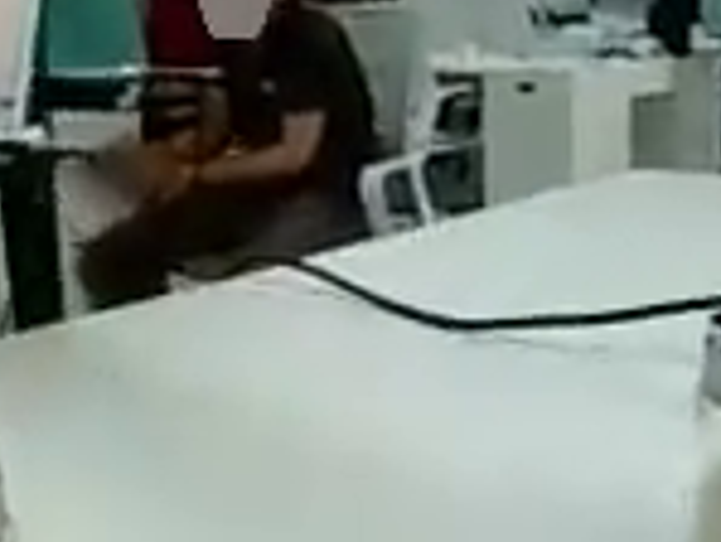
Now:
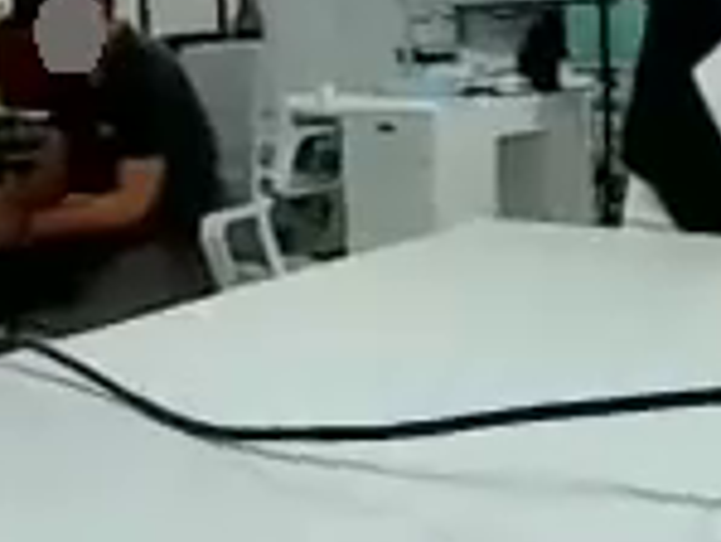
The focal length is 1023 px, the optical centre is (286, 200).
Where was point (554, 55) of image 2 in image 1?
[685, 19]
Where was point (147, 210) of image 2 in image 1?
[308, 162]
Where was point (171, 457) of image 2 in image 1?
[427, 343]
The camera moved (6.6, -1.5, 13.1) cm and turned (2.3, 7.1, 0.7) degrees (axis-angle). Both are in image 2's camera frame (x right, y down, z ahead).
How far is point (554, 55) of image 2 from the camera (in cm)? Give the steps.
Same point in image 1: (685, 19)
Lens distortion: too large to triangulate
Depth by eye ≈ 548.7 cm
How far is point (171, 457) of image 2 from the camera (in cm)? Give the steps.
Same point in image 1: (427, 343)
Lens distortion: too large to triangulate
Depth by eye ≈ 47.6 cm
